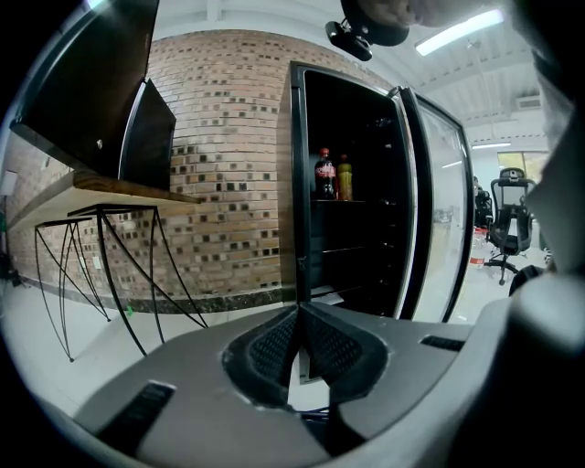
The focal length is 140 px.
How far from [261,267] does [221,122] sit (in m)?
0.974

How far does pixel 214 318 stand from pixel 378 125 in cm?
127.8

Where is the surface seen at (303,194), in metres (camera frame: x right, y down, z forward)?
(0.016, -0.069, 0.239)

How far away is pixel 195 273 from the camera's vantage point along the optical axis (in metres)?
0.752

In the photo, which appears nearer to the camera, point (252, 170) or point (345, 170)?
point (345, 170)

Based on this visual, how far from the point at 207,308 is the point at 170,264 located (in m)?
0.385

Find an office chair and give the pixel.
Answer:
(508,223)

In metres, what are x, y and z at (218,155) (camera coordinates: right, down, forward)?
(-0.454, -0.465, 0.703)

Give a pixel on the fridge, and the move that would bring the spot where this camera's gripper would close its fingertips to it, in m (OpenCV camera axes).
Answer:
(353,183), offset (0.241, -0.263, 0.422)

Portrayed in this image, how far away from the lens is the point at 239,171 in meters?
0.756

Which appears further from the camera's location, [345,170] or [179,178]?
[179,178]

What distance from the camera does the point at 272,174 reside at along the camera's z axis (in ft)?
2.690

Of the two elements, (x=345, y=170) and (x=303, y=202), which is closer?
(x=303, y=202)

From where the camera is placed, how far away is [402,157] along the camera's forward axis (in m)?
0.319

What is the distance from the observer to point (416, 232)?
0.329 m

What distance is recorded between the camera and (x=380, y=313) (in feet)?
1.424

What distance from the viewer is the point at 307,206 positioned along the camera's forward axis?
0.796ft

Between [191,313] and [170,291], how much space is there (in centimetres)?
20.9

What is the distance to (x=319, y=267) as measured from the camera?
2.052ft
